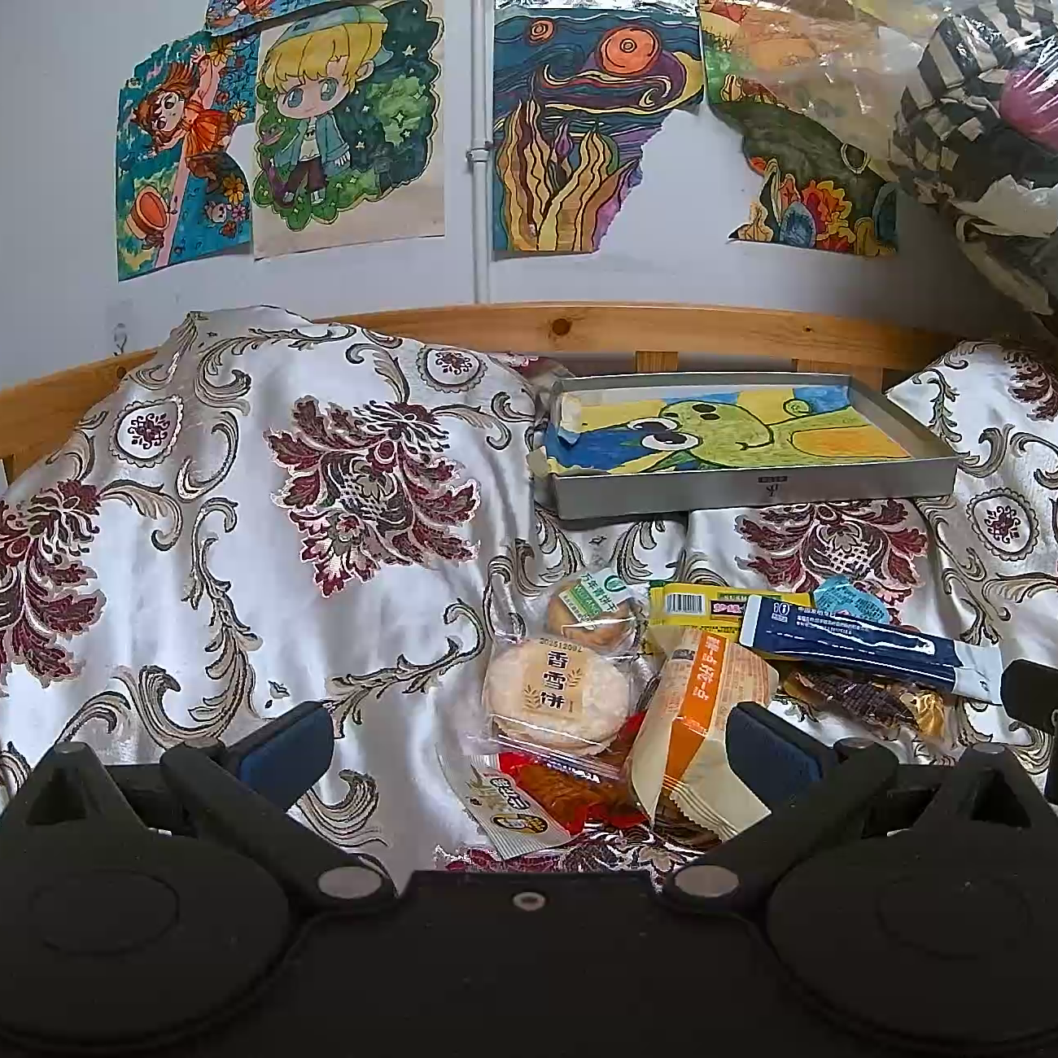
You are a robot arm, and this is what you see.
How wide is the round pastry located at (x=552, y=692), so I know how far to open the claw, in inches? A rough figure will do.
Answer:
about 3 in
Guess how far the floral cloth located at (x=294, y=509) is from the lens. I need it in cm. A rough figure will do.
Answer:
about 38 cm
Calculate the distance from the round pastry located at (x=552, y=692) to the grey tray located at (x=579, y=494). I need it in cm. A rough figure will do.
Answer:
about 20 cm
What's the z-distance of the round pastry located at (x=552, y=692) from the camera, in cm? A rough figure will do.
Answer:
about 29 cm
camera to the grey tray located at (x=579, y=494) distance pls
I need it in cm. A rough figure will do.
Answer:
about 45 cm
